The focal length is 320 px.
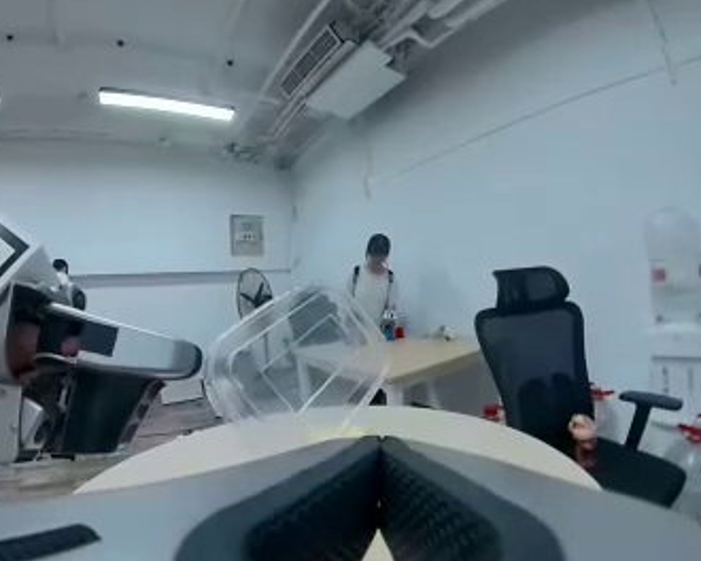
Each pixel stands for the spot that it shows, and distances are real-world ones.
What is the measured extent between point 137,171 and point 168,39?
5.749ft

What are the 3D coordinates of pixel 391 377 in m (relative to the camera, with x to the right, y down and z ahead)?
(0.161, 0.383, 1.227)

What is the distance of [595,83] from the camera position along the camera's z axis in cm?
130.4

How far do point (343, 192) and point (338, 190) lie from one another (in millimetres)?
91

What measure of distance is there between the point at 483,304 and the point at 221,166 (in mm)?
3716

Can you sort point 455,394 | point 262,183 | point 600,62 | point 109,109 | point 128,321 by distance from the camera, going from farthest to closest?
1. point 262,183
2. point 128,321
3. point 109,109
4. point 455,394
5. point 600,62

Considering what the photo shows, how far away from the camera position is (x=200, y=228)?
3.927m

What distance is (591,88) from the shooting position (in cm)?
132.8

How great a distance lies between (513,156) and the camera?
1.801 meters

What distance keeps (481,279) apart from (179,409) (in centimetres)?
308.8

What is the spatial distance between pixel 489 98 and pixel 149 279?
395.8 centimetres

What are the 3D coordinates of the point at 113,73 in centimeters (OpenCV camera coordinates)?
(-237.6, -202.7, 249.3)

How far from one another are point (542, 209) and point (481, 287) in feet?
2.127

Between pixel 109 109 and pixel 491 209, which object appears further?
pixel 109 109

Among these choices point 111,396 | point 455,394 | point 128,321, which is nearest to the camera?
point 111,396

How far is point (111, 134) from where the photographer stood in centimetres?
319.8

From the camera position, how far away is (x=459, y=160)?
2.162m

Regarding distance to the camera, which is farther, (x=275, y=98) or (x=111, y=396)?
(x=275, y=98)

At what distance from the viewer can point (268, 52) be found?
2.655m

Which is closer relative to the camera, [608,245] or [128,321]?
[608,245]

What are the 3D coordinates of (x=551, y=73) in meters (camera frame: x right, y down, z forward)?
(1.186, -1.266, 1.522)

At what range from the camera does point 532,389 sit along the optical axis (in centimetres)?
100.1

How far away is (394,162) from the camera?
108.81 inches
